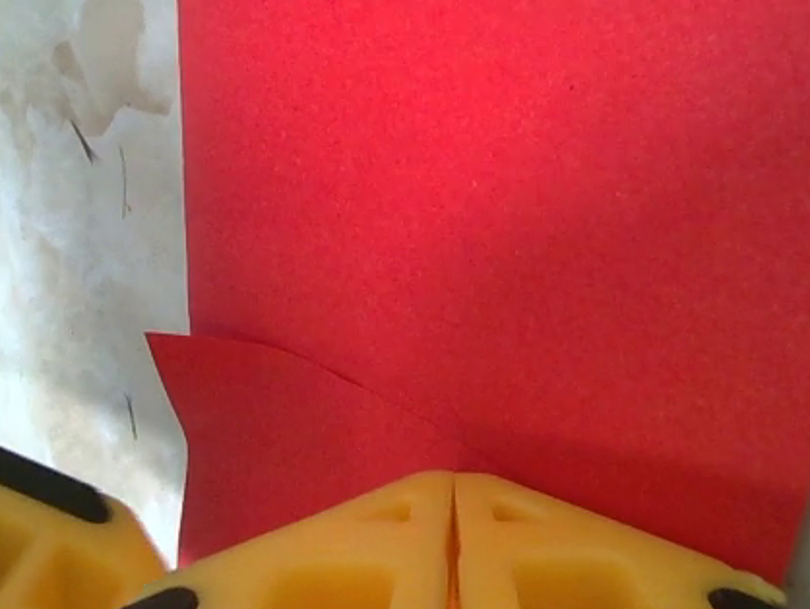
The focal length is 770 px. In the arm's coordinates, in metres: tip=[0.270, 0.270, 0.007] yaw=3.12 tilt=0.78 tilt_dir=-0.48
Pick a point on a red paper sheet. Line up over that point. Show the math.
Red paper sheet: pixel (570, 115)
Going straight down, the gripper lands at: (462, 505)
Error right in the picture ≈ 0.016 m
Error up in the picture ≈ 0.047 m
Picture right, in the arm's axes = (cos(yaw), sin(yaw)) = (cos(3.12), sin(3.12)) = (-1.000, 0.022)
Picture up, in the arm's axes = (-sin(yaw), cos(yaw)) = (-0.022, -1.000)
Move = error right · picture right + error up · picture up = 0.016 · (-1.000, 0.022) + 0.047 · (-0.022, -1.000) = (-0.017, -0.047) m
Goal = tip + move = (0.270, 0.270) + (-0.017, -0.047) = (0.253, 0.223) m
Length of the move = √((-0.017)² + (-0.047)²) = 0.050 m
Lined up already (within 0.02 m)? 0.050 ≥ 0.02, so no
